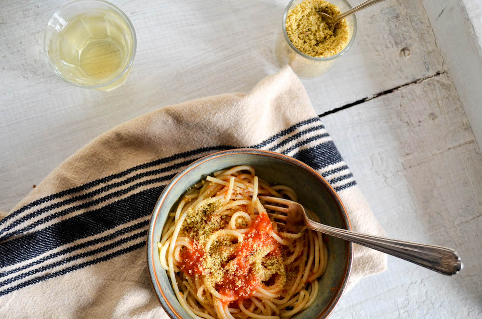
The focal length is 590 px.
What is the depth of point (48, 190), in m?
0.587
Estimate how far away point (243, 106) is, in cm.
59.2
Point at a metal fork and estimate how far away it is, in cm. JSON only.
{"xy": [380, 244], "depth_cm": 49.9}
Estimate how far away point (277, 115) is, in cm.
61.5
